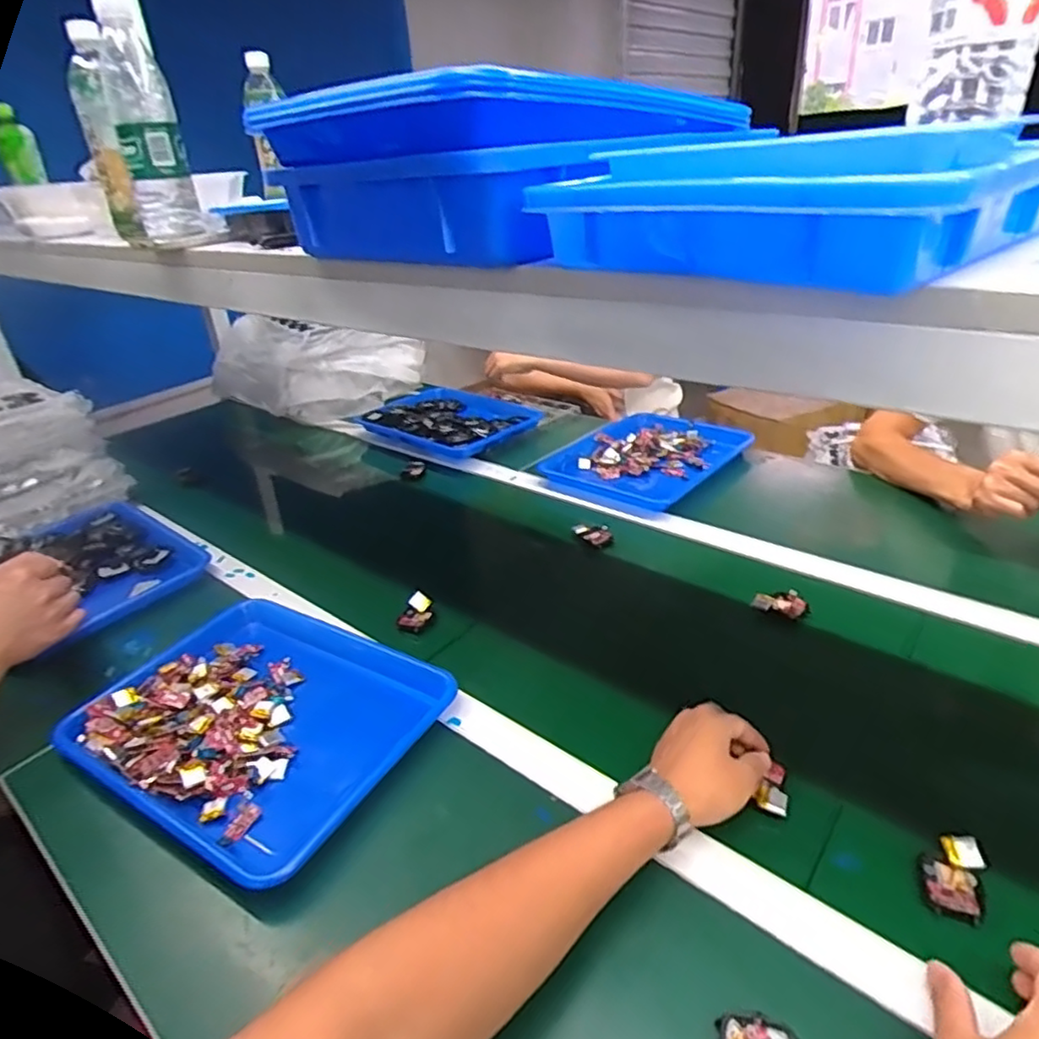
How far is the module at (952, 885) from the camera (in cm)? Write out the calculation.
Endpoints: (952, 833), (953, 918)
Real size ≈ 6.1 cm
Size in pixels = √((953 - 952)² + (918 - 833)²) = 85 px
Focal length ≈ 650 px
Depth = focal length × real size / size in pixels = 650 × 6.1 / 85 = 46.6 cm
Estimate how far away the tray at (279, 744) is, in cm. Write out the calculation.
Endpoints: (373, 640), (182, 846)
Real size ≈ 28.1 cm
Size in pixels = √((373 - 182)² + (846 - 640)²) = 281 px
Depth = focal length × real size / size in pixels = 650 × 28.1 / 281 = 65.0 cm
